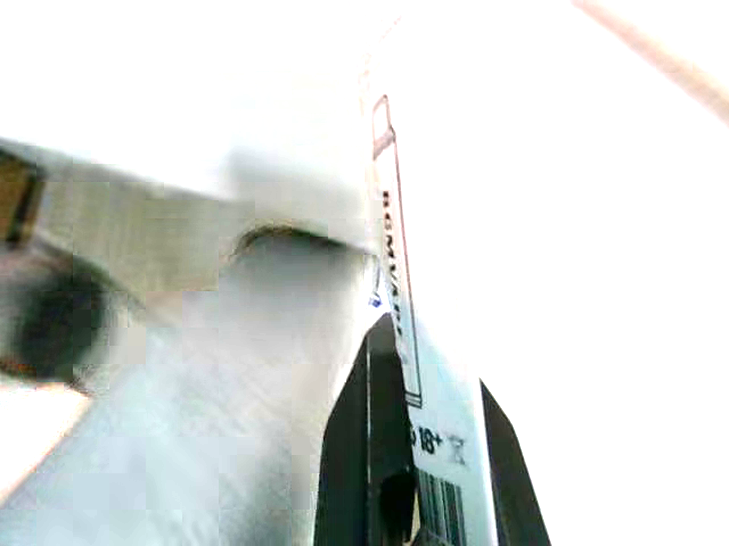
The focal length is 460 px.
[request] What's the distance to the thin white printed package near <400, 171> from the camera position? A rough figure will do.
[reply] roughly 60 millimeters
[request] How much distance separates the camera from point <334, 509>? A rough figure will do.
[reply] roughly 61 millimeters
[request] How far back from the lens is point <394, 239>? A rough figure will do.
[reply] roughly 63 millimeters
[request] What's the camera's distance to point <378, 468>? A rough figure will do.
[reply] roughly 64 millimeters
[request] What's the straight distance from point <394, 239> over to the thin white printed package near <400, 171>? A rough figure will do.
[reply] roughly 9 millimeters
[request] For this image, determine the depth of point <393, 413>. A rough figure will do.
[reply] roughly 70 millimeters
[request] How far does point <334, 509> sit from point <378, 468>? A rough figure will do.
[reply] roughly 8 millimeters
